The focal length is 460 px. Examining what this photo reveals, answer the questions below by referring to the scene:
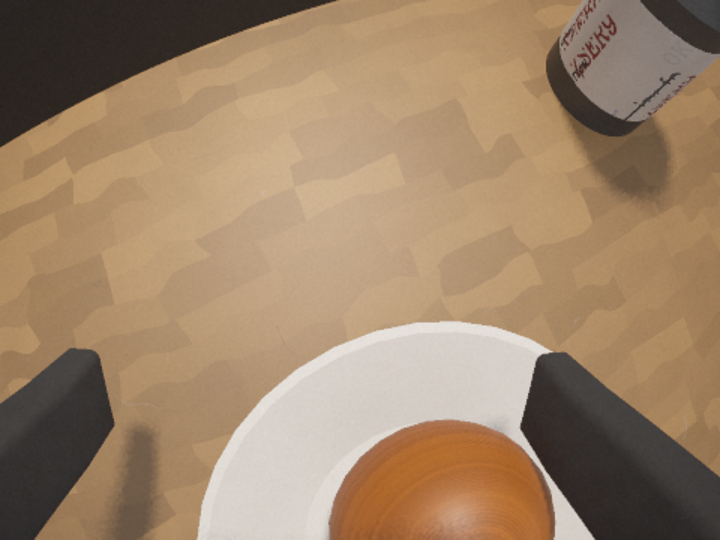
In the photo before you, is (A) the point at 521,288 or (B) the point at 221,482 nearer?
(B) the point at 221,482

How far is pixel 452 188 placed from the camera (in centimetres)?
16.6

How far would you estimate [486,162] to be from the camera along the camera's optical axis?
17.0 centimetres

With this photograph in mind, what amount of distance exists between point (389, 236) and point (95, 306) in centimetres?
10.7

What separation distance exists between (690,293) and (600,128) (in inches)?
3.24

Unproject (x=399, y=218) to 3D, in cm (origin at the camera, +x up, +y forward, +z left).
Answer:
(1.8, 16.2, -1.4)

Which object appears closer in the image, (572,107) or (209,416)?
(209,416)

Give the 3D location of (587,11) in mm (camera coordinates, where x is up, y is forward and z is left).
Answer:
(98, 144, -89)

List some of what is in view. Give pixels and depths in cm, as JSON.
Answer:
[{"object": "bottle", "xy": [638, 56], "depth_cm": 13.2}, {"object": "ball", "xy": [444, 488], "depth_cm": 8.8}]

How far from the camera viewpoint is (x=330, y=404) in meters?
0.13

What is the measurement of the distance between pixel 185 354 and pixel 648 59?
0.19 meters

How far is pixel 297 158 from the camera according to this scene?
163 millimetres

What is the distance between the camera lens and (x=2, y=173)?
0.15 m

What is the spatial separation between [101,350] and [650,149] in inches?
9.59

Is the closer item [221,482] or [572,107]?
[221,482]

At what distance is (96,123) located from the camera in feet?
0.52

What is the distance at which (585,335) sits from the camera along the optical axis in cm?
16.0

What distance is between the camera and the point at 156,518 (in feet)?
0.43
